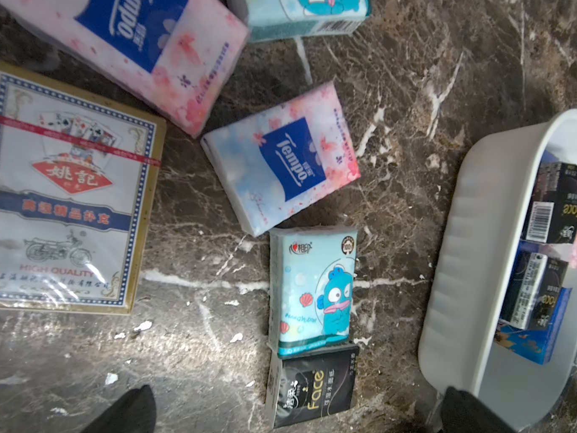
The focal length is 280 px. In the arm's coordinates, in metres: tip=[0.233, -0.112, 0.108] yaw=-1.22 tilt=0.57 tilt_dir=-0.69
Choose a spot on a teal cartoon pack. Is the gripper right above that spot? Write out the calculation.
Teal cartoon pack: at (312, 288)
Where the gripper would land: (230, 302)
Offset right in the picture: about 0.041 m
Offset up in the picture: about 0.012 m
Picture right, in the arm's axes = (cos(yaw), sin(yaw)) = (cos(-1.22), sin(-1.22)) = (0.344, -0.939)
Picture up, in the arm's axes = (-sin(yaw), cos(yaw)) = (0.939, 0.344)
Move = offset right * picture right + offset up * picture up = 0.041 * (0.344, -0.939) + 0.012 * (0.939, 0.344) = (0.025, -0.034) m
Target = tip + move = (0.233, -0.112) + (0.025, -0.034) = (0.258, -0.146) m
Distance to move = sqrt(0.025^2 + (-0.034)^2) = 0.042 m
Lined up (within 0.02 m)? 0.042 >= 0.02, so no
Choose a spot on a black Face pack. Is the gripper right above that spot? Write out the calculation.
Black Face pack: at (312, 387)
Where the gripper would land: (230, 302)
Offset right in the picture: about 0.046 m
Offset up in the picture: about -0.057 m
Picture right, in the arm's axes = (cos(yaw), sin(yaw)) = (cos(-1.22), sin(-1.22)) = (0.344, -0.939)
Picture up, in the arm's axes = (-sin(yaw), cos(yaw)) = (0.939, 0.344)
Move = offset right * picture right + offset up * picture up = 0.046 * (0.344, -0.939) + (-0.057) * (0.939, 0.344) = (-0.038, -0.063) m
Target = tip + move = (0.233, -0.112) + (-0.038, -0.063) = (0.195, -0.175) m
Distance to move = sqrt((-0.038)^2 + (-0.063)^2) = 0.074 m
Lined up (within 0.02 m)? 0.074 >= 0.02, so no
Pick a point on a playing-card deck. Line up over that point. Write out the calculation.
Playing-card deck: at (60, 190)
Where the gripper would land: (230, 302)
Offset right in the picture: about -0.071 m
Offset up in the picture: about 0.065 m
Picture right, in the arm's axes = (cos(yaw), sin(yaw)) = (cos(-1.22), sin(-1.22)) = (0.344, -0.939)
Picture up, in the arm's axes = (-sin(yaw), cos(yaw)) = (0.939, 0.344)
Move = offset right * picture right + offset up * picture up = -0.071 * (0.344, -0.939) + 0.065 * (0.939, 0.344) = (0.037, 0.089) m
Target = tip + move = (0.233, -0.112) + (0.037, 0.089) = (0.270, -0.023) m
Distance to move = sqrt(0.037^2 + 0.089^2) = 0.096 m
Already lined up (within 0.02 m)? 0.096 >= 0.02, so no
